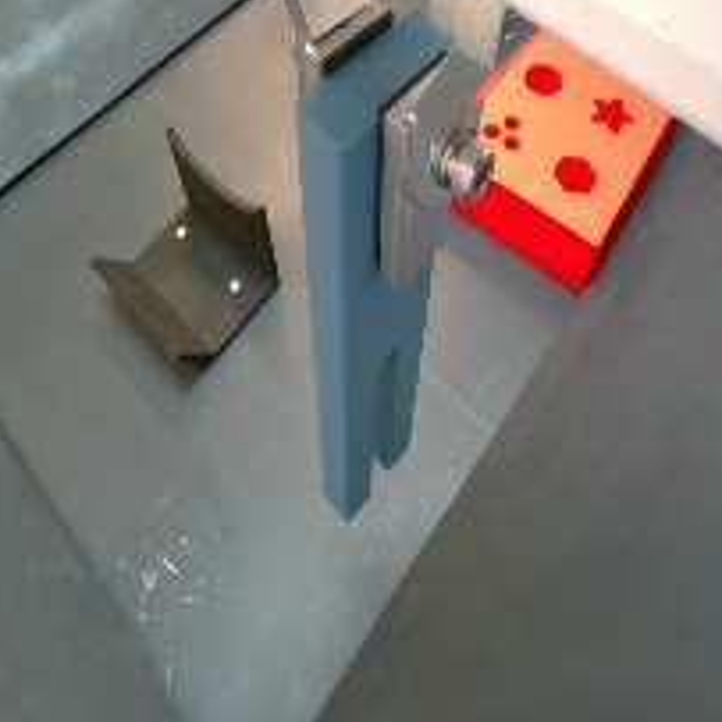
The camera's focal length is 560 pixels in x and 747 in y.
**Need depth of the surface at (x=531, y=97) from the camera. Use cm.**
~49.8 cm

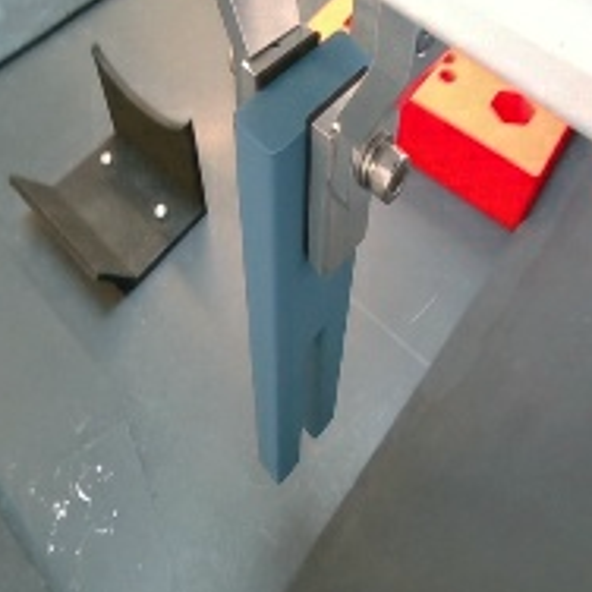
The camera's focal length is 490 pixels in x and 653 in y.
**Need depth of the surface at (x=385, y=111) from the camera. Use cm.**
~10.9 cm

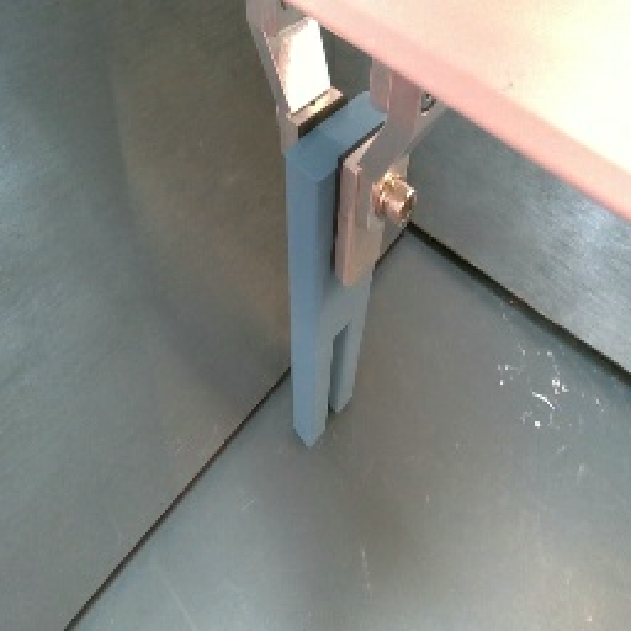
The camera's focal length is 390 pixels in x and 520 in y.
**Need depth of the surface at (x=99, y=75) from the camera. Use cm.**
~19.2 cm

